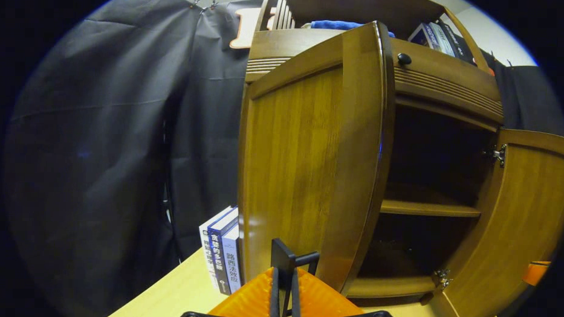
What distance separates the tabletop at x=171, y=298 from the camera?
336 millimetres
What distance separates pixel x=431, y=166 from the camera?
507 millimetres
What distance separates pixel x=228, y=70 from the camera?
719 millimetres
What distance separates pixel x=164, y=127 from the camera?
567 millimetres
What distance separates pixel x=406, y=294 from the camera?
295 millimetres
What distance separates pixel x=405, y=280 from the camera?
347 millimetres
